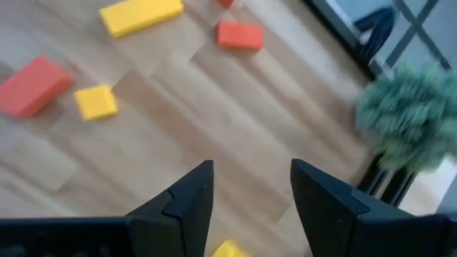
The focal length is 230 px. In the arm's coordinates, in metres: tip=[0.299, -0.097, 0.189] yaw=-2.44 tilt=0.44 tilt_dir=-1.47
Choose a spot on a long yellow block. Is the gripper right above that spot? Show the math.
Long yellow block: pixel (131, 15)
Where the gripper would land: (201, 142)
Gap right in the picture ~ -0.085 m
Gap up in the picture ~ 0.148 m
Picture right, in the arm's axes = (cos(yaw), sin(yaw)) = (cos(-2.44), sin(-2.44)) = (-0.764, -0.645)
Picture up, in the arm's axes = (-sin(yaw), cos(yaw)) = (0.645, -0.764)
Move = gap right * picture right + gap up * picture up = -0.085 * (-0.764, -0.645) + 0.148 * (0.645, -0.764) = (0.160, -0.058) m
New position = tip + move = (0.299, -0.097) + (0.160, -0.058) = (0.459, -0.155) m
Distance to move = sqrt(0.160**2 + (-0.058)**2) = 0.170 m
Lined up (within 0.02 m)? 0.170 >= 0.02, so no
